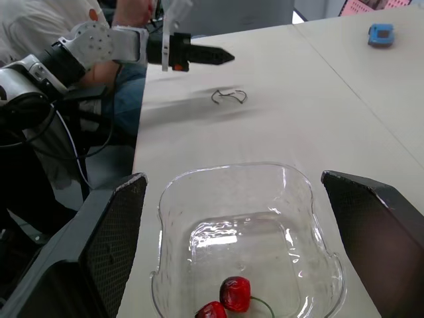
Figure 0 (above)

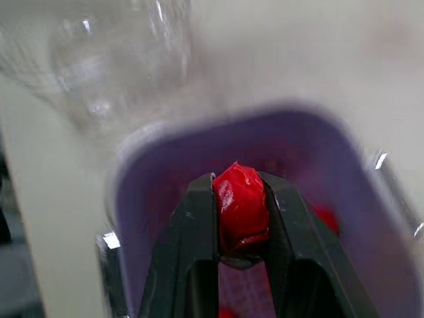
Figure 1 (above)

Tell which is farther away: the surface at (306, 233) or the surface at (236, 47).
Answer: The surface at (236, 47), by depth.
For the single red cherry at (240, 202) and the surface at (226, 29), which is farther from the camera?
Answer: The surface at (226, 29) is the farther one.
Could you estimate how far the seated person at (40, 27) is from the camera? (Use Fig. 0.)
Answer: Close to 26.9 inches.
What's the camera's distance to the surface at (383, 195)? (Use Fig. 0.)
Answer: The depth is 2.8 inches.
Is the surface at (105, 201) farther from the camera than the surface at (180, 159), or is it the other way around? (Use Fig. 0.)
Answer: That would be the surface at (180, 159).
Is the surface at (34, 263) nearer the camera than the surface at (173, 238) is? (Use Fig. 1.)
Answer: no
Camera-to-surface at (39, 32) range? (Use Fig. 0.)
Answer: About 27.0 inches.
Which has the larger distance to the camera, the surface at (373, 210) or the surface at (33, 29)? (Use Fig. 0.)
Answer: The surface at (33, 29), it's more distant.
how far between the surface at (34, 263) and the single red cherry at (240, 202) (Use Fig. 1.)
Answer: They're about 8.1 inches apart.
